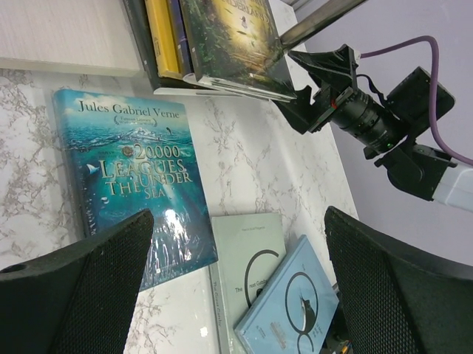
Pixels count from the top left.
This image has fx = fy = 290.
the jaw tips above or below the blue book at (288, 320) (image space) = above
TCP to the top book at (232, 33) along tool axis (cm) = 24.7
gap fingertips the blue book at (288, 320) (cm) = 33.9
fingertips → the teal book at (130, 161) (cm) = 20.9
